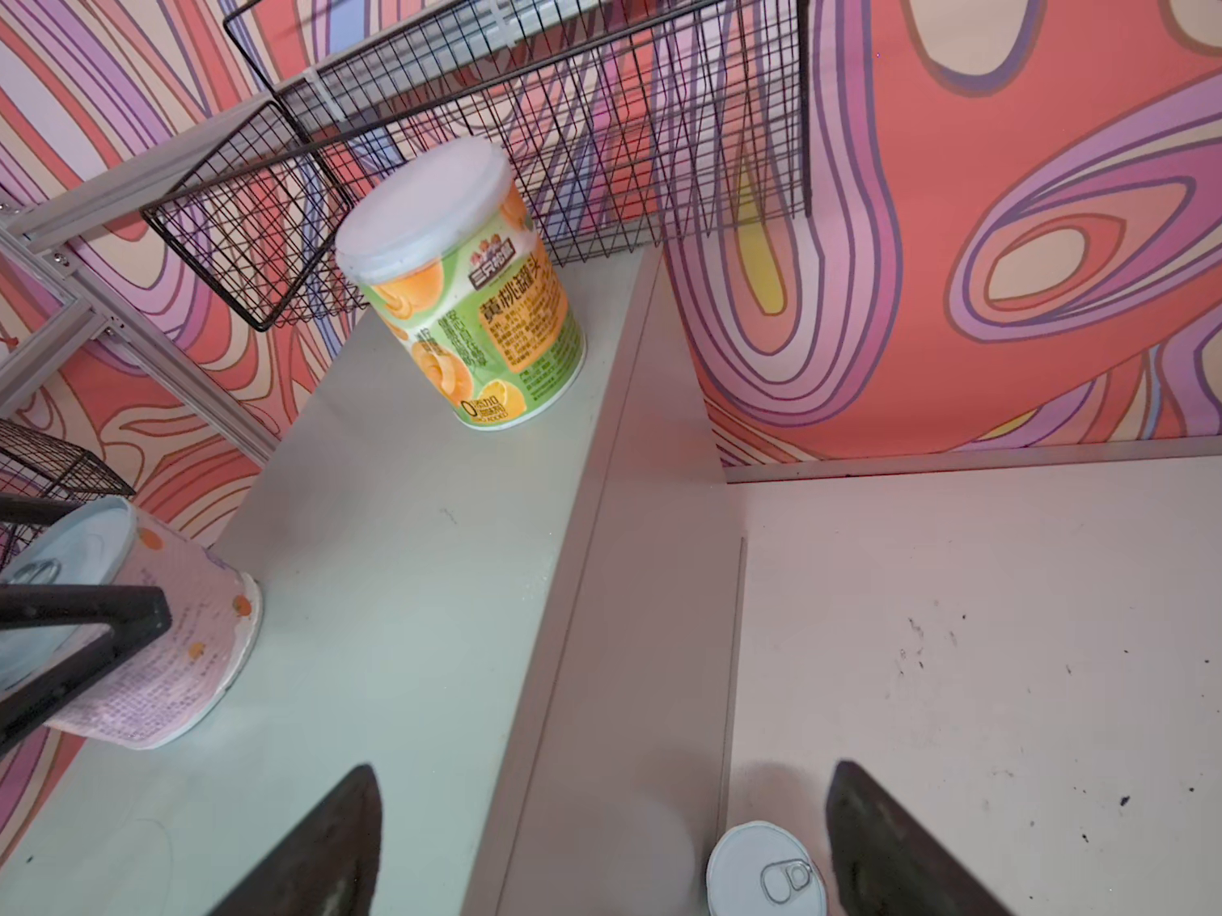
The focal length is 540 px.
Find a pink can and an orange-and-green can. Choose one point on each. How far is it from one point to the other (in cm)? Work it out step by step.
Pink can: pixel (170, 639), depth: about 20.4 cm
Orange-and-green can: pixel (471, 301), depth: about 20.7 cm
Gap across the image: about 16.4 cm
Depth gap = 20.7 - 20.4 = 0.3 cm
Total distance = sqrt(gap across the image^2 + depth gap^2) = sqrt(16.4^2 + 0.3^2) = 16.4 cm
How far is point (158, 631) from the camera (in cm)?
18.6
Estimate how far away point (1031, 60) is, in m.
0.33
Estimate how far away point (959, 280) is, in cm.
44.0
